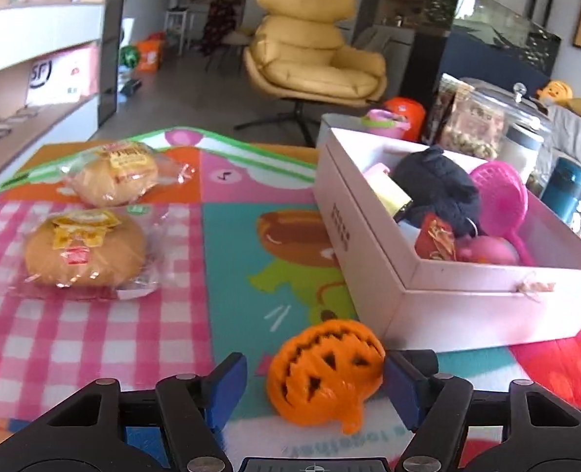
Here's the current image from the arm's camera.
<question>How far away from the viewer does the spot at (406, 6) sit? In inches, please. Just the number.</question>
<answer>140.7</answer>
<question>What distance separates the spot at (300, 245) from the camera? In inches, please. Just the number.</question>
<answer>10.9</answer>
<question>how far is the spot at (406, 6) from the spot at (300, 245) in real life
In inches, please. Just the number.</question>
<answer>177.2</answer>
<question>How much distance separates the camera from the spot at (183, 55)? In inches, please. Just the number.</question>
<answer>169.1</answer>
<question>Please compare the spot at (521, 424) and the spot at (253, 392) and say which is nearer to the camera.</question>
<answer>spot at (521, 424)</answer>
